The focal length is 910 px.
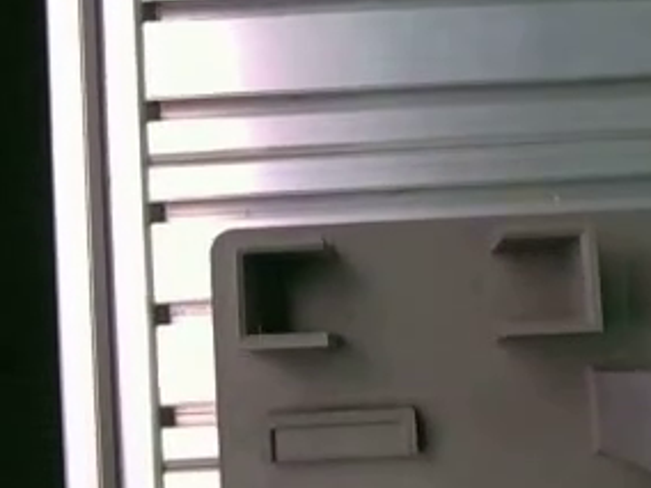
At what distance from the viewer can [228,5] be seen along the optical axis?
0.38 m

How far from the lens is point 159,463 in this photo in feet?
1.16

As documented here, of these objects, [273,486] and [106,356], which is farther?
[106,356]

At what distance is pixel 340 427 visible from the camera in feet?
1.09

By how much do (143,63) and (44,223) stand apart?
0.89 m

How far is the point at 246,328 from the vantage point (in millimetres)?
314

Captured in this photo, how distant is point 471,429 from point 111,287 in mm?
151

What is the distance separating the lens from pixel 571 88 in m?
0.36

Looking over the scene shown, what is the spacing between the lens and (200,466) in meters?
0.35

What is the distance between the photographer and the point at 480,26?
0.36 m

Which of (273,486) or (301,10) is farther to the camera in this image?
(301,10)

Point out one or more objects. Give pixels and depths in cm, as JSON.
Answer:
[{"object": "grey fixture", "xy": [457, 360], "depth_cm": 33.9}]

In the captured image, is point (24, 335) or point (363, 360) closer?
point (363, 360)

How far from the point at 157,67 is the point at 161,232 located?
0.214ft

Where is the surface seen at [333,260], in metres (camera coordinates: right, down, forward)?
(0.004, 0.006, 0.350)

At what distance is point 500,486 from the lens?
1.090 ft

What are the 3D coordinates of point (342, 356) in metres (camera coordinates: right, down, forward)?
(0.007, 0.043, 0.344)

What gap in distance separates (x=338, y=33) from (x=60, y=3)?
0.11 m
